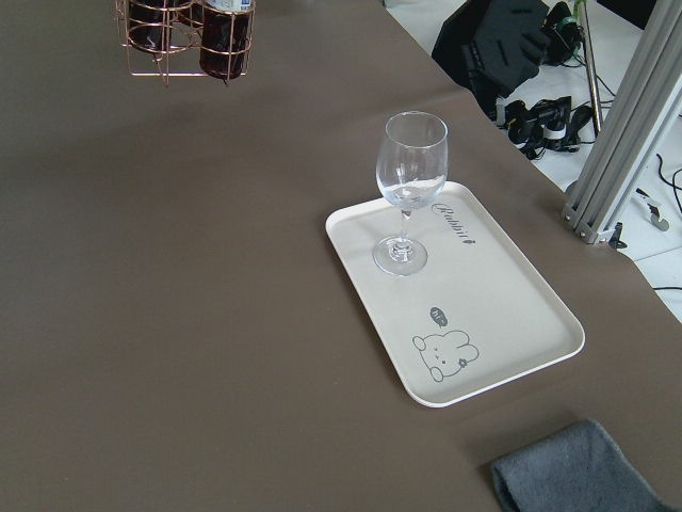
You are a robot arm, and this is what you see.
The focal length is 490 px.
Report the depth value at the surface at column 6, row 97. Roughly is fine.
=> The surface at column 6, row 97 sits about 91 cm away.
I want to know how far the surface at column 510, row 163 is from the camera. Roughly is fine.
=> Close to 77 cm.
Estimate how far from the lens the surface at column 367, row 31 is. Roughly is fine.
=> The surface at column 367, row 31 sits about 108 cm away.
